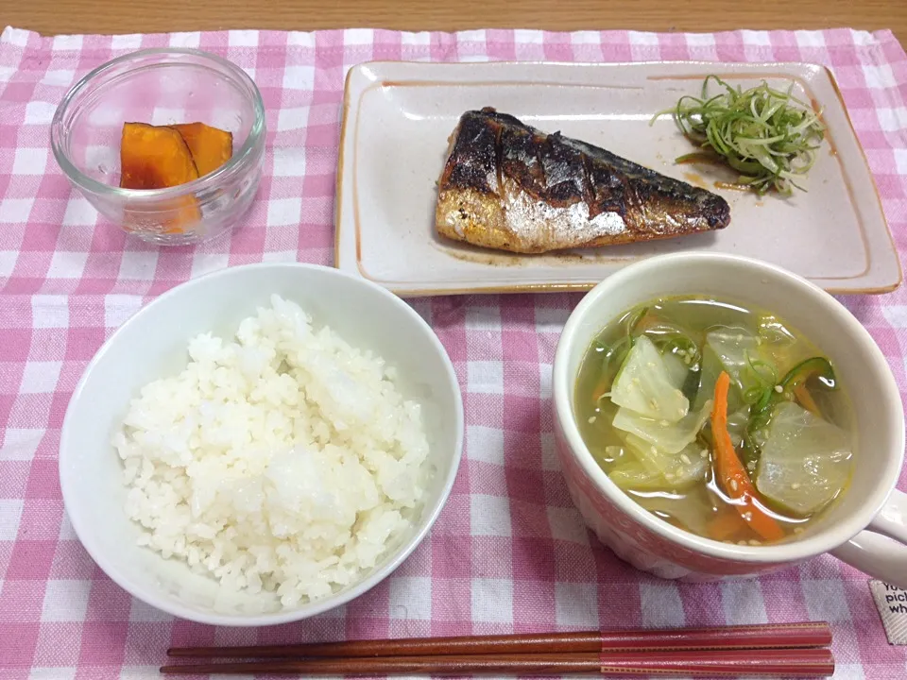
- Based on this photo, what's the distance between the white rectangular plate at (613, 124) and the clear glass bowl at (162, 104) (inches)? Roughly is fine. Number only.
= 8
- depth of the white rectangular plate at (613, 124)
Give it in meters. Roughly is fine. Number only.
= 0.41
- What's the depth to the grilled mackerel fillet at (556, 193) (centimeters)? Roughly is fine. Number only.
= 37
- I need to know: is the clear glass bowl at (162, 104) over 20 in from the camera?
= No
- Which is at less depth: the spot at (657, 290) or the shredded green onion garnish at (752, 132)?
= spot at (657, 290)
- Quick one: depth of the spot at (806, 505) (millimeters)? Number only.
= 261
